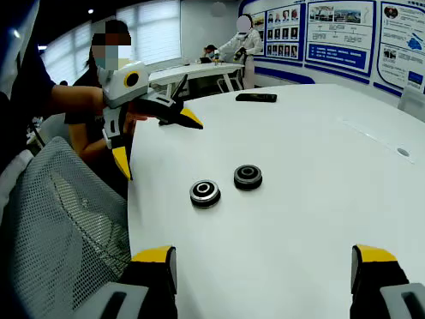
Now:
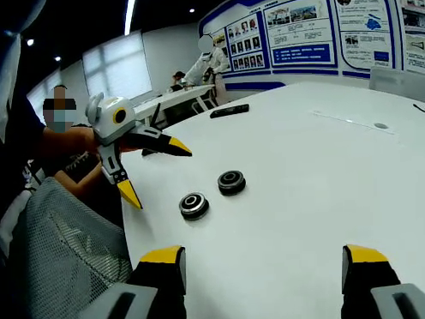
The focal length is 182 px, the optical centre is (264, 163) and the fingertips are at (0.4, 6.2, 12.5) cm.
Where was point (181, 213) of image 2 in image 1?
[190, 199]
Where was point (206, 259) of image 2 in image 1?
[213, 251]
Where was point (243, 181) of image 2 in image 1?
[260, 178]
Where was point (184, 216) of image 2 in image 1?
[193, 203]
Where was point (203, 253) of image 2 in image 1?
[210, 244]
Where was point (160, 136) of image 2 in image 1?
[172, 105]
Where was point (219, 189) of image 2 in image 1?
[234, 182]
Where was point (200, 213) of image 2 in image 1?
[211, 203]
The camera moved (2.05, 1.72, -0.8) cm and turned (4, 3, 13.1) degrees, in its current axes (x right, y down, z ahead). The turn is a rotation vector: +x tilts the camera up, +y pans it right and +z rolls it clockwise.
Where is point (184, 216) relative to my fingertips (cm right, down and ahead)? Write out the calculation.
In image 1: (193, 203)
Lens distortion: too large to triangulate
Depth: about 22.9 cm
Right of the camera: about -11.1 cm
Down from the camera: about 7.4 cm
Offset = (right, down, depth) - fingertips = (-11.1, 7.4, 22.9) - (0.4, 6.2, 12.5) = (-11.5, 1.2, 10.4) cm
Would the fingertips close on that exact spot? no
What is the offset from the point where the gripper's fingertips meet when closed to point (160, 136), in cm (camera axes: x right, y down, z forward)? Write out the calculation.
In image 1: (172, 105)
Lens distortion: too large to triangulate
Depth: about 27.9 cm
Right of the camera: about -18.1 cm
Down from the camera: about -4.7 cm
Offset = (right, down, depth) - fingertips = (-18.1, -4.7, 27.9) - (0.4, 6.2, 12.5) = (-18.5, -10.9, 15.4) cm
Would the fingertips close on that exact spot? no
